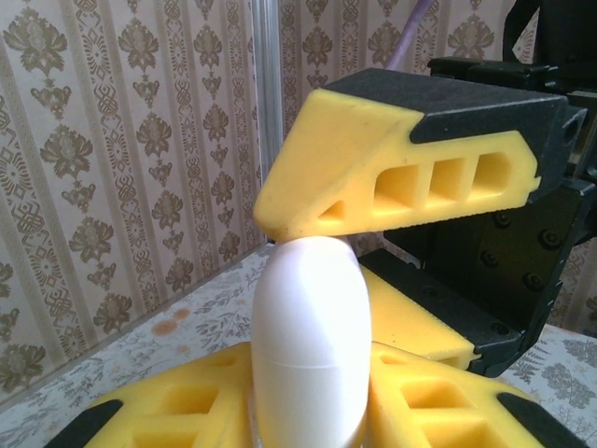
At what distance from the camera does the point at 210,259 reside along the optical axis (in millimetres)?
782

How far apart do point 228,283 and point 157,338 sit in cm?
18.0

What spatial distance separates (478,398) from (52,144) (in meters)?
0.574

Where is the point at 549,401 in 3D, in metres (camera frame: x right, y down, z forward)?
(0.316, 0.225, 0.458)

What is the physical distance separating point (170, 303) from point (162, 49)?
1.451 feet

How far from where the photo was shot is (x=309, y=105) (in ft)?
0.286

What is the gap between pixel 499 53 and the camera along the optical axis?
555mm

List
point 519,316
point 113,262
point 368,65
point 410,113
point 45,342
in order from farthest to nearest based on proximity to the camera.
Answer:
point 368,65, point 113,262, point 45,342, point 519,316, point 410,113

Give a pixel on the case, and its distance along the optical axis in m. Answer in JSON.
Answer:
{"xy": [311, 345], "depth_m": 0.056}

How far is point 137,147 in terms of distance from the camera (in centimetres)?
58.6

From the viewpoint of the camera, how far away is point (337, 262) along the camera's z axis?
6.3 centimetres

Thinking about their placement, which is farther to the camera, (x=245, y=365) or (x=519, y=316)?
(x=519, y=316)

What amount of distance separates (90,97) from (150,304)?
1.201ft

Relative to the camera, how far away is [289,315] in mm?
57

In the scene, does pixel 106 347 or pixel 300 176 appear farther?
pixel 106 347

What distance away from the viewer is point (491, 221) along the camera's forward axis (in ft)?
0.397

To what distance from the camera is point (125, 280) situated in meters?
0.617

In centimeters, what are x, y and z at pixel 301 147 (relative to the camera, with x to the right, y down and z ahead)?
(0.0, -1.7, 8.2)
